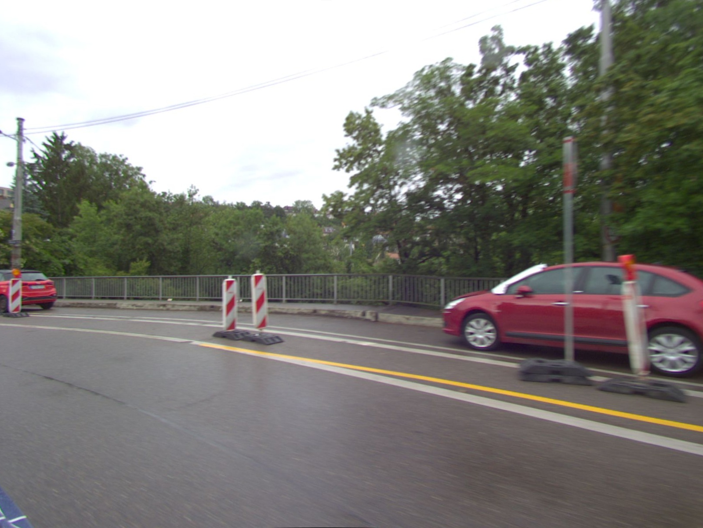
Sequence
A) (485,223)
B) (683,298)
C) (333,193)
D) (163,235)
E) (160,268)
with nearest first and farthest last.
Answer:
(683,298), (485,223), (333,193), (163,235), (160,268)

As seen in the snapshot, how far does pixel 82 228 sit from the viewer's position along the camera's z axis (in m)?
42.4

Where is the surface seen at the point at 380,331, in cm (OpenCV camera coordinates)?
(63, 143, 968)

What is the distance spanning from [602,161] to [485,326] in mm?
7758

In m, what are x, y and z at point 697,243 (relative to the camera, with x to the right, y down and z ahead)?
(7.24, -0.41, 9.60)

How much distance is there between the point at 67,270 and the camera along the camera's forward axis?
94.0ft

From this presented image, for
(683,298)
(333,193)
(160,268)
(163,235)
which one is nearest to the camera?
(683,298)

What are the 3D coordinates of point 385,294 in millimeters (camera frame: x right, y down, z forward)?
(1116, 968, 14414)

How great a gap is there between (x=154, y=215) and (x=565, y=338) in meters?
37.8

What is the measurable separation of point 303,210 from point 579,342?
41394mm

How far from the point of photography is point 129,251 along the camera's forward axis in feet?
130

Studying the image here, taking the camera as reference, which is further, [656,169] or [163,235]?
[163,235]

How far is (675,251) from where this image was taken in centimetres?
950

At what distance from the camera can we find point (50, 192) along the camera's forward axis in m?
47.0

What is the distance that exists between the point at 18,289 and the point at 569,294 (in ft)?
50.3

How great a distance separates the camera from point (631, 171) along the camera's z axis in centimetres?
1165

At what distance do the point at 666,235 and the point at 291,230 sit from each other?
121 feet

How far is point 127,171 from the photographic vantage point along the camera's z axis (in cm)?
6155

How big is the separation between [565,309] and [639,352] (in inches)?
40.4

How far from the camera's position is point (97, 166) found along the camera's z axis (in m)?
64.9

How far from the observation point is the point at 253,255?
39654 millimetres

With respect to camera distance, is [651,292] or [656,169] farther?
[656,169]

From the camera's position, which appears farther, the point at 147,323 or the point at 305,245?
the point at 305,245
